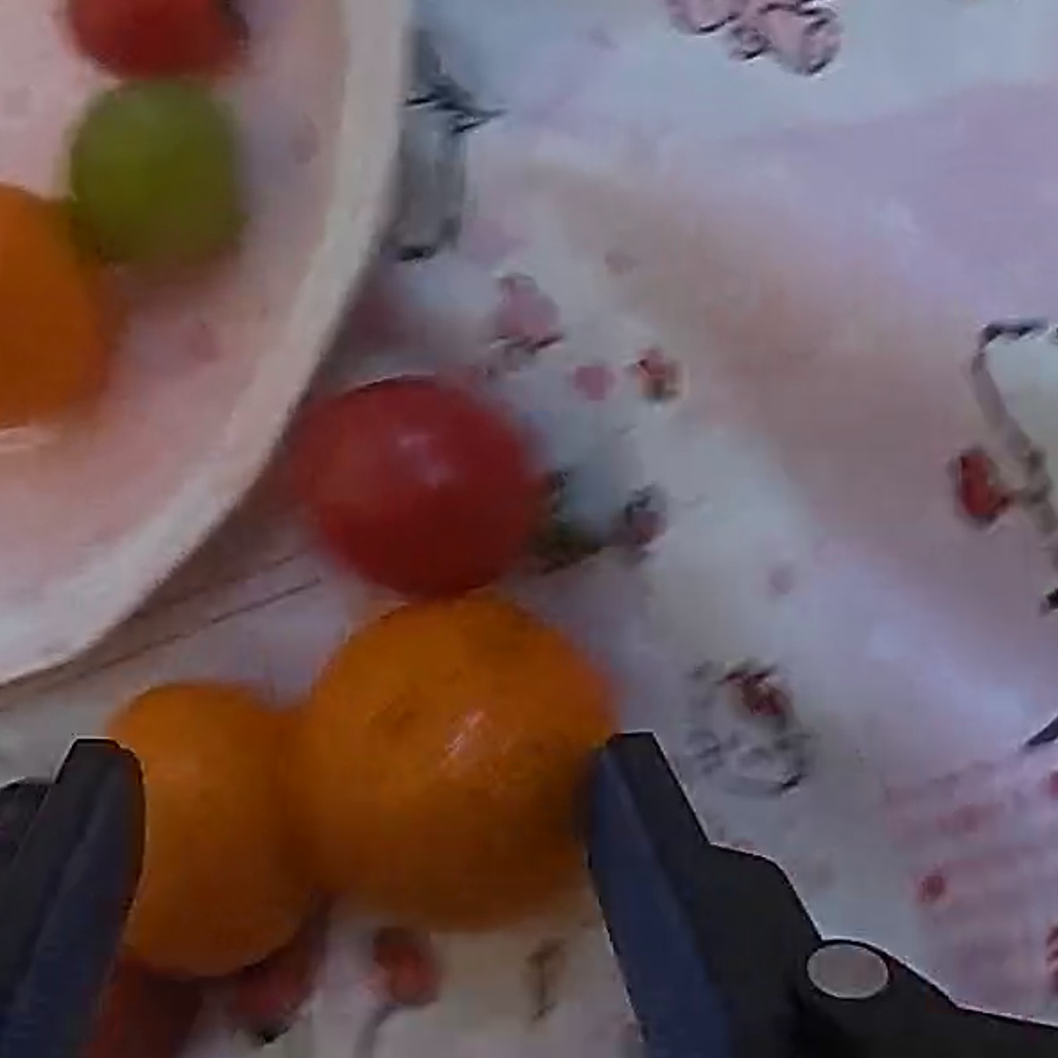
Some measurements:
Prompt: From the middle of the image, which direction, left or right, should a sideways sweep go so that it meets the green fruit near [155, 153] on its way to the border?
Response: left

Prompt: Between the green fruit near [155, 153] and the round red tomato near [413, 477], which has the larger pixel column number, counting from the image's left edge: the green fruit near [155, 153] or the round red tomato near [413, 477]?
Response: the round red tomato

